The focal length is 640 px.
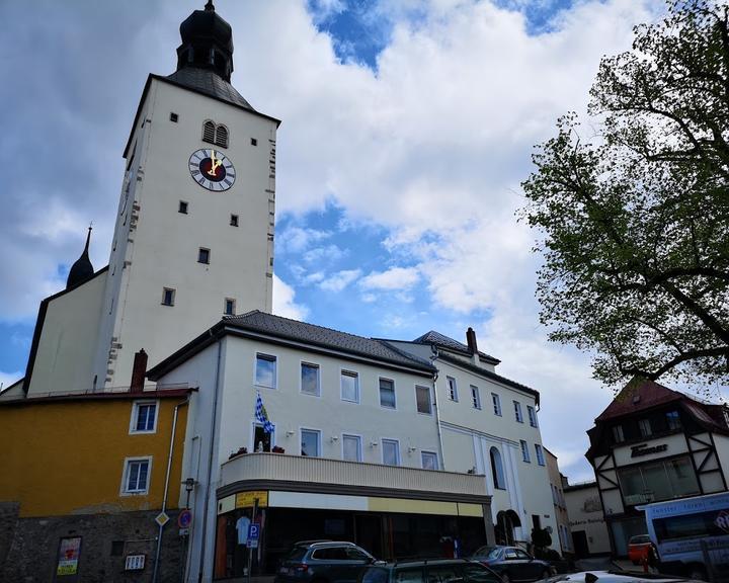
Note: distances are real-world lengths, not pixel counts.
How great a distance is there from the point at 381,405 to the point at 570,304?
14.1 metres

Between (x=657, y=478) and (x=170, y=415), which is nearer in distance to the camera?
(x=170, y=415)

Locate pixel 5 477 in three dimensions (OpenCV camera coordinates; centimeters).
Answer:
(-1415, 732, 2539)

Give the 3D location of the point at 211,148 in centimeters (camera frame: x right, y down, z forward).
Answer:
(-1124, -1050, 4719)

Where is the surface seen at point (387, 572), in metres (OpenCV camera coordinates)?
(0.42, 5.19, 11.91)

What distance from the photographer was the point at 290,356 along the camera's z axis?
29.8 metres

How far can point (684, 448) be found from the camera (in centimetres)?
4094

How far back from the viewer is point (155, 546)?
2500 centimetres

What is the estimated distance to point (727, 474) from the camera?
39.0m

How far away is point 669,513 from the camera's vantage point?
23156 mm

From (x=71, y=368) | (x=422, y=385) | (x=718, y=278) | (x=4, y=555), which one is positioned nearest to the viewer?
(x=718, y=278)

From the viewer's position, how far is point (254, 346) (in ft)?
94.3

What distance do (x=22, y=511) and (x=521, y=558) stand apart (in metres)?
18.9

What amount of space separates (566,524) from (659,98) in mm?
36308

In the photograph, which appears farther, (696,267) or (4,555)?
(4,555)

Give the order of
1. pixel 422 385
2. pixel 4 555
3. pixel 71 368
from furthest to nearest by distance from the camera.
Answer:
pixel 71 368, pixel 422 385, pixel 4 555

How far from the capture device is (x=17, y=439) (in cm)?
2600

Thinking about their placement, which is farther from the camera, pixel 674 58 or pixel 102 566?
pixel 102 566

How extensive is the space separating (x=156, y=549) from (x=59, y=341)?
871 inches

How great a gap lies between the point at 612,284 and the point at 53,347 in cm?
3586

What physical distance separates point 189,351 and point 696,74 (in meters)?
23.3

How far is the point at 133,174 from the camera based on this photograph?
45.7 meters

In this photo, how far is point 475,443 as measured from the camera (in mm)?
37500
